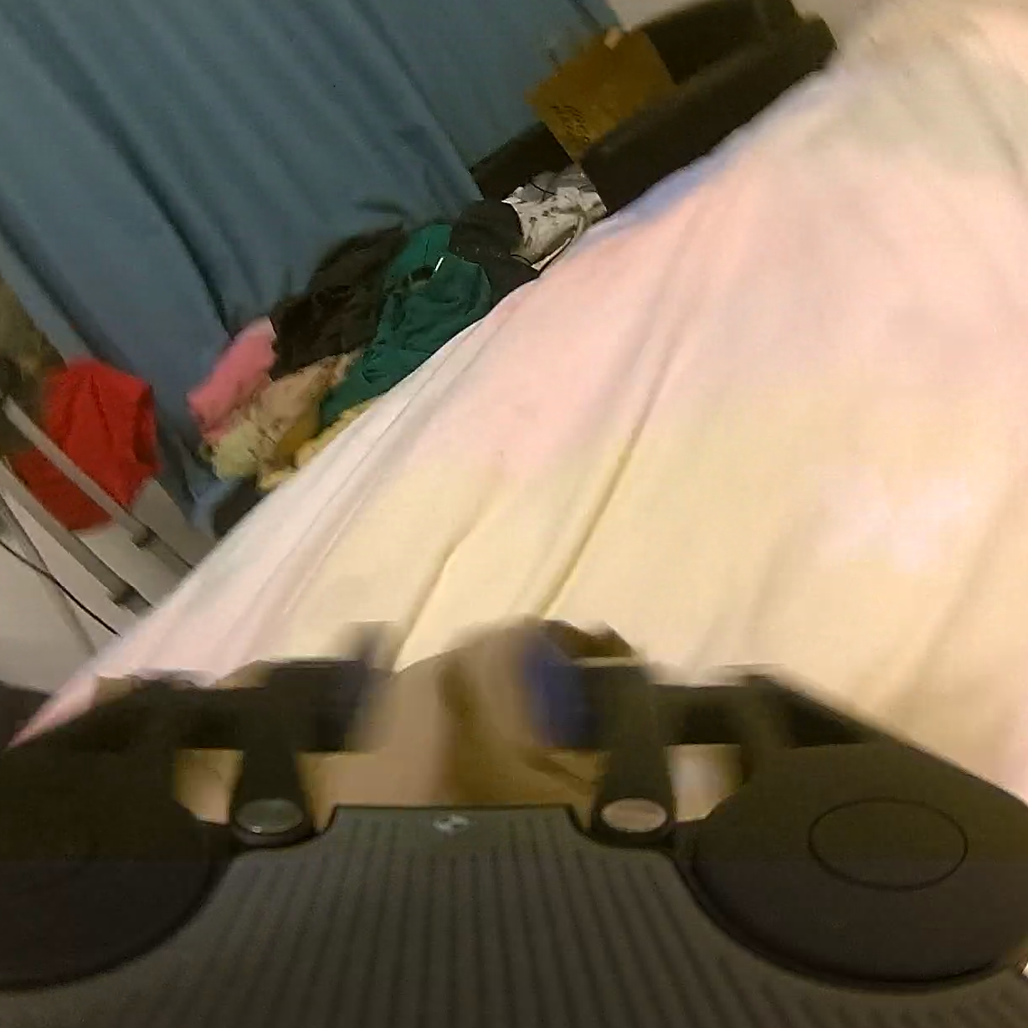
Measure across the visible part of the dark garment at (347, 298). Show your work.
Physical size ≈ 37.4 cm
Endpoints: (271, 375), (405, 241)
Apparent size = √((405 − 271)² + (375 − 241)²) = 190 px
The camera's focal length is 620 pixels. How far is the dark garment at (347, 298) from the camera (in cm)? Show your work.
Distance = focal length × physical size ÷ apparent size = 620 × 37.4 ÷ 190 = 122.0 cm
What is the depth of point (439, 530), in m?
0.322
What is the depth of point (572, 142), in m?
1.204
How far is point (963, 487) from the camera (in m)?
0.168
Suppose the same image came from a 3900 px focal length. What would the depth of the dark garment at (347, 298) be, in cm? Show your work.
Distance = focal length × physical size ÷ apparent size = 3900 × 37.4 ÷ 190 = 767.7 cm
